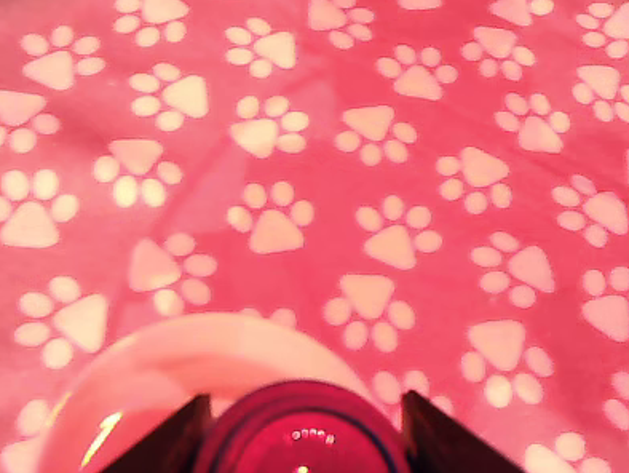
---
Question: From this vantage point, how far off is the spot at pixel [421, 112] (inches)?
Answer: 12.4

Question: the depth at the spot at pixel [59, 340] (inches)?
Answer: 9.4

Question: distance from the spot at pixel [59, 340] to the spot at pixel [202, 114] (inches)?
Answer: 4.3

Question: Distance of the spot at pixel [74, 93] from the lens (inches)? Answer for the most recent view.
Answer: 11.3

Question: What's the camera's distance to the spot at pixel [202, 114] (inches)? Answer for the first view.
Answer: 11.6

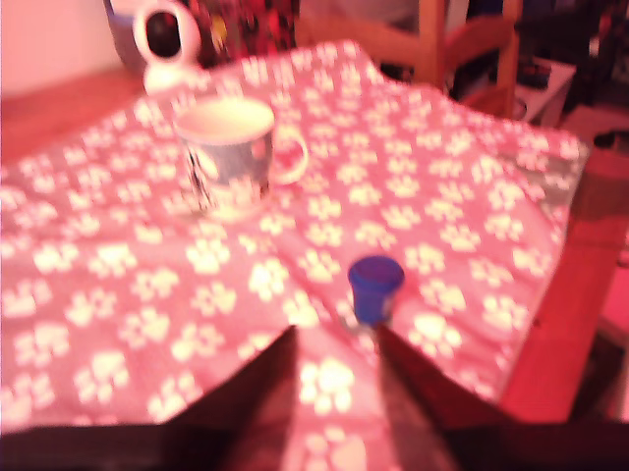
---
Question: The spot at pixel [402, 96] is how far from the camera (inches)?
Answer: 24.4

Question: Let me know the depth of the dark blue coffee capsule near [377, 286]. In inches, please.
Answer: 10.7

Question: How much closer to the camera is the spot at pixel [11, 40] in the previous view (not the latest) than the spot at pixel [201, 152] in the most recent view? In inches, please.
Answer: 2.2

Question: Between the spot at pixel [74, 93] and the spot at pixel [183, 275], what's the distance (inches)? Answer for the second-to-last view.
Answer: 3.6

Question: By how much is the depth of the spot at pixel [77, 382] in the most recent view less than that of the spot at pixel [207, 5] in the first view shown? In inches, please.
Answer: 2.3

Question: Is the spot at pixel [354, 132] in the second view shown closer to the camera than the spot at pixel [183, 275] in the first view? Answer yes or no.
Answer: No

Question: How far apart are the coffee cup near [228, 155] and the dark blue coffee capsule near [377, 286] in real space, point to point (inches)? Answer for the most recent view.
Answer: 6.4

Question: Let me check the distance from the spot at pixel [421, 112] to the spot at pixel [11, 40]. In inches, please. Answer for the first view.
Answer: 6.8

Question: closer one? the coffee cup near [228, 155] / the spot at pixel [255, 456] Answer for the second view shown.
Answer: spot at pixel [255, 456]

